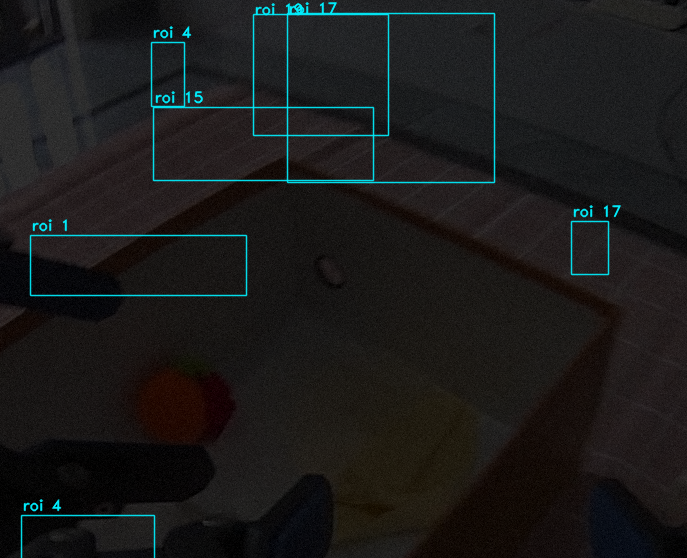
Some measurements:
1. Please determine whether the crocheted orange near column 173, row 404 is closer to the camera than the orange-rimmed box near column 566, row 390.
Nope
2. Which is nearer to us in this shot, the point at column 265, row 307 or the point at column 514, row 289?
The point at column 514, row 289
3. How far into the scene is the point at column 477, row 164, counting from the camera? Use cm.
Approximately 145.5 cm
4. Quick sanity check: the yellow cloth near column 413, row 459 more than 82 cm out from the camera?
Nope
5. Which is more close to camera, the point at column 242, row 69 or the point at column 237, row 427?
The point at column 237, row 427
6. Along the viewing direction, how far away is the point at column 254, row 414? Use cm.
Approximately 40.7 cm
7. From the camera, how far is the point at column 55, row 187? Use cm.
Approximately 64.2 cm
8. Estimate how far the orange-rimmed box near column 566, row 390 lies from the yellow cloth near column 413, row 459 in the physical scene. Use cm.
Approximately 11.9 cm
